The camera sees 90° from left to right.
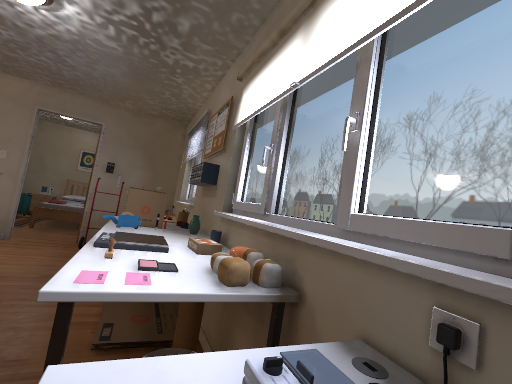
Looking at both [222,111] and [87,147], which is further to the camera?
[87,147]

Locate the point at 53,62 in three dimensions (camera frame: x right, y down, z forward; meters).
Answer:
(-2.514, -1.608, 3.173)

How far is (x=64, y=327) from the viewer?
0.688m

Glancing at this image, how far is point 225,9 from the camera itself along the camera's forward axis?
185.9 centimetres

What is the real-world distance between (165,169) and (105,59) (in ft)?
7.020

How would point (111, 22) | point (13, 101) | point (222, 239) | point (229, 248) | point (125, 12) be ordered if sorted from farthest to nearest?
1. point (13, 101)
2. point (111, 22)
3. point (125, 12)
4. point (222, 239)
5. point (229, 248)

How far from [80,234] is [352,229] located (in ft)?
15.167

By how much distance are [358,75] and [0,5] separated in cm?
314.1

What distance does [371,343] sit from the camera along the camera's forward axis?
673mm

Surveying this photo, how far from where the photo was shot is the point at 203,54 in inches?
97.25

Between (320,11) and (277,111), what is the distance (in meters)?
0.550

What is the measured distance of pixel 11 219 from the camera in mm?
3813

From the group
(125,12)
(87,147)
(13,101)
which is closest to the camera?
(125,12)

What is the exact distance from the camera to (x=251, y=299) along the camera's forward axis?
2.864 ft

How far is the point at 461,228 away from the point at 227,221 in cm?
145.5

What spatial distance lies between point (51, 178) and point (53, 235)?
9.483ft

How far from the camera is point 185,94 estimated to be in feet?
11.427

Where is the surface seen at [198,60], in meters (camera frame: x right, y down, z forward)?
(-0.583, -1.332, 2.590)

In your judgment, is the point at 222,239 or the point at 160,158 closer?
the point at 222,239

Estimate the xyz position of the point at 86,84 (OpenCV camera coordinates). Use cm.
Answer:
(-245.8, -155.9, 370.6)

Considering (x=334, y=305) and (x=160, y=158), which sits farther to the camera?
(x=160, y=158)

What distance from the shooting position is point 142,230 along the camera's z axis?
1.910 m

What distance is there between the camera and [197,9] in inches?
74.93
